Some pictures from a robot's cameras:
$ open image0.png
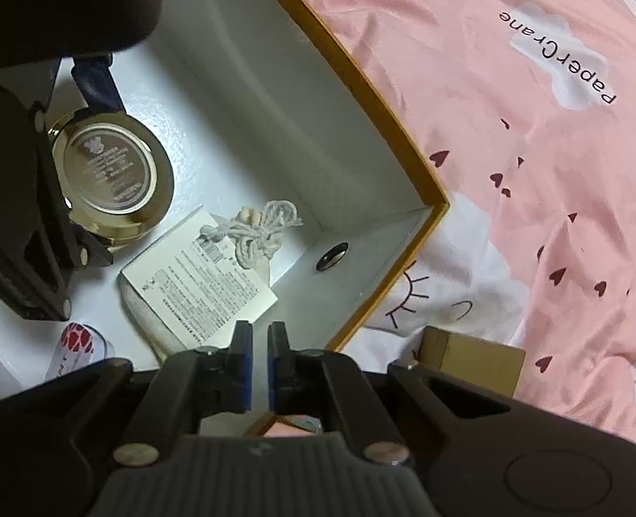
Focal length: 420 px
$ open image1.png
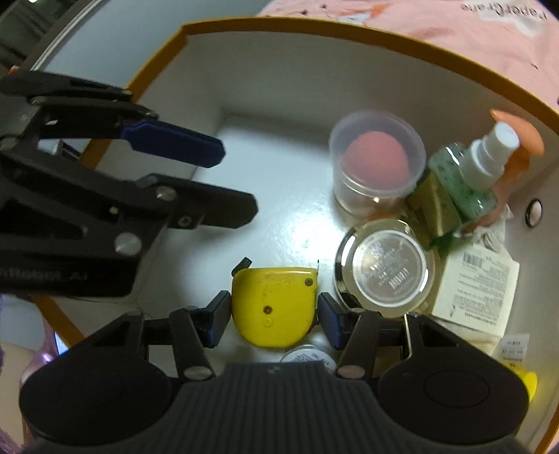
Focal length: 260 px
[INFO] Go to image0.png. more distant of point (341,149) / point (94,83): point (341,149)
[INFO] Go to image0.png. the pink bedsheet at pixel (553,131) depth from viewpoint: 0.370 m
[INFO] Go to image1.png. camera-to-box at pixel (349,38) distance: 0.111 m
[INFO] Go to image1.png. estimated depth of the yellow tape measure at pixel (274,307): 0.137 m
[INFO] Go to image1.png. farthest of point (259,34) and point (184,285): point (184,285)
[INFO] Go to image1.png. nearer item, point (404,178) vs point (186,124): point (404,178)
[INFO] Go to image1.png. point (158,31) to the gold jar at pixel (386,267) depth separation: 0.578 m
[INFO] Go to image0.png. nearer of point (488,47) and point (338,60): point (338,60)
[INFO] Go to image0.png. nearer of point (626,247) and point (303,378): point (303,378)
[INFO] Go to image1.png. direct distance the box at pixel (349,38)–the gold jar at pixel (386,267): 0.137 m
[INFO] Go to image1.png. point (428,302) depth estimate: 0.143 m
